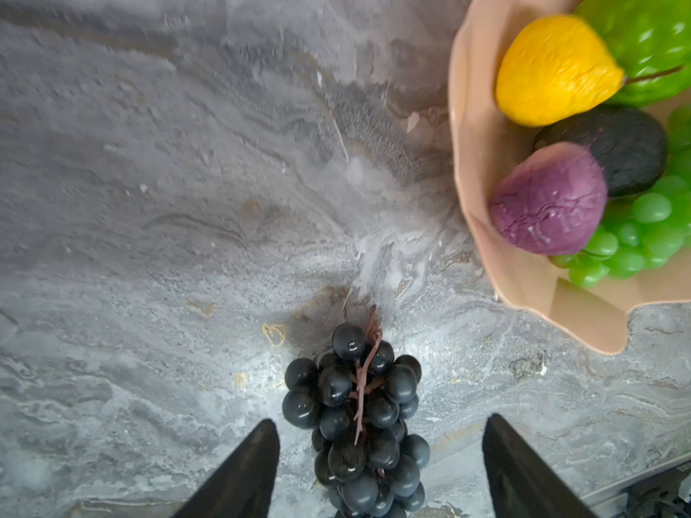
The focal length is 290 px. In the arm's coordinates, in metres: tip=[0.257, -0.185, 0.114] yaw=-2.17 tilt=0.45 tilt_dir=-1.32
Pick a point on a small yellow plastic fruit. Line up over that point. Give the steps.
Small yellow plastic fruit: at (559, 74)
Spot straight below the gripper: (340, 353)
Gap right in the image ≈ 0.116 m
Gap up in the image ≈ 0.139 m
Image right, in the arm's axes = (cos(yaw), sin(yaw)) = (cos(-2.17), sin(-2.17)) = (-0.564, -0.826)
Image up, in the arm's axes = (-sin(yaw), cos(yaw)) = (0.826, -0.564)
Move = gap right · image right + gap up · image up = 0.116 · (-0.564, -0.826) + 0.139 · (0.826, -0.564) = (0.049, -0.174) m
Target = tip + move = (0.257, -0.185) + (0.049, -0.174) = (0.306, -0.359) m
Distance to move = √(0.049² + (-0.174)²) = 0.181 m
Already lined up (within 0.02 m)? 0.181 ≥ 0.02, so no
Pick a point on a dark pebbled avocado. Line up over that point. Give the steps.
Dark pebbled avocado: at (623, 135)
Spot straight below the gripper: (340, 353)
Gap right in the image ≈ 0.172 m
Gap up in the image ≈ 0.115 m
Image right, in the arm's axes = (cos(yaw), sin(yaw)) = (cos(-2.17), sin(-2.17)) = (-0.564, -0.826)
Image up, in the arm's axes = (-sin(yaw), cos(yaw)) = (0.826, -0.564)
Move = gap right · image right + gap up · image up = 0.172 · (-0.564, -0.826) + 0.115 · (0.826, -0.564) = (-0.002, -0.207) m
Target = tip + move = (0.257, -0.185) + (-0.002, -0.207) = (0.255, -0.392) m
Distance to move = √((-0.002)² + (-0.207)²) = 0.207 m
Already lined up (within 0.02 m)? 0.207 ≥ 0.02, so no
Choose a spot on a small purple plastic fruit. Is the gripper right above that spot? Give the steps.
Small purple plastic fruit: at (548, 202)
Spot straight below the gripper: (340, 353)
Gap right in the image ≈ 0.106 m
Gap up in the image ≈ 0.075 m
Image right, in the arm's axes = (cos(yaw), sin(yaw)) = (cos(-2.17), sin(-2.17)) = (-0.564, -0.826)
Image up, in the arm's axes = (-sin(yaw), cos(yaw)) = (0.826, -0.564)
Move = gap right · image right + gap up · image up = 0.106 · (-0.564, -0.826) + 0.075 · (0.826, -0.564) = (0.002, -0.130) m
Target = tip + move = (0.257, -0.185) + (0.002, -0.130) = (0.259, -0.315) m
Distance to move = √(0.002² + (-0.130)²) = 0.130 m
Lined up (within 0.02 m)? 0.130 ≥ 0.02, so no
